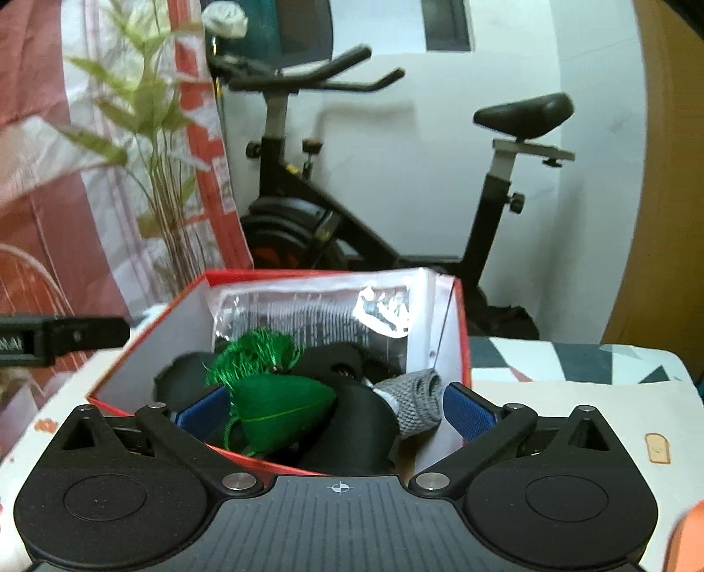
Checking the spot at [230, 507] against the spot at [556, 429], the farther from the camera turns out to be the spot at [556, 429].
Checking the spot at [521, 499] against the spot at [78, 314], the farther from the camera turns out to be the spot at [78, 314].
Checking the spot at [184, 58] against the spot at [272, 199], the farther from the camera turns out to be the spot at [272, 199].
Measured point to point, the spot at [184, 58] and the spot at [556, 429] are 824 millimeters apart.
